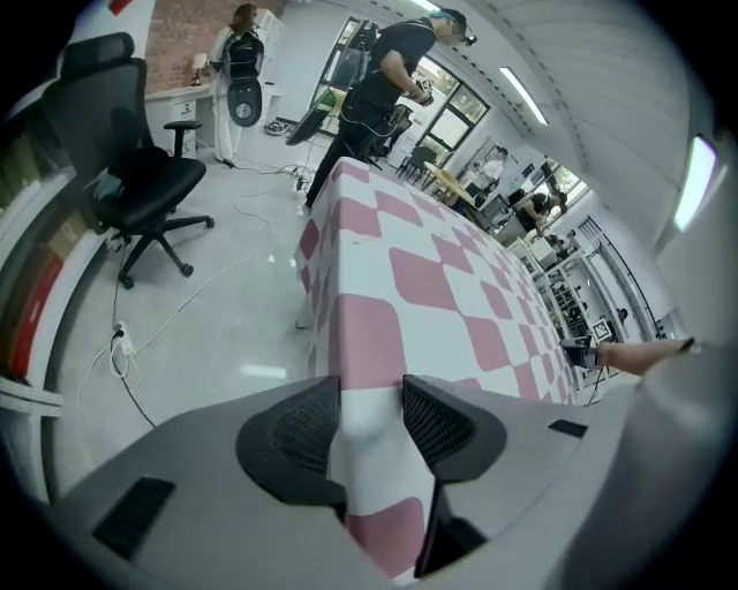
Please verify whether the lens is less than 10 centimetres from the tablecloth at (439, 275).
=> No.
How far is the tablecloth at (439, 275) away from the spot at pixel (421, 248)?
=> Approximately 4.8 centimetres.
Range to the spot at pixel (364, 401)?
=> Approximately 10.7 centimetres.
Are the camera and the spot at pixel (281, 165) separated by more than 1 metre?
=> Yes.
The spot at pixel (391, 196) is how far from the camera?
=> Approximately 29.2 centimetres.
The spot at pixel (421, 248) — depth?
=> Approximately 24.1 centimetres.
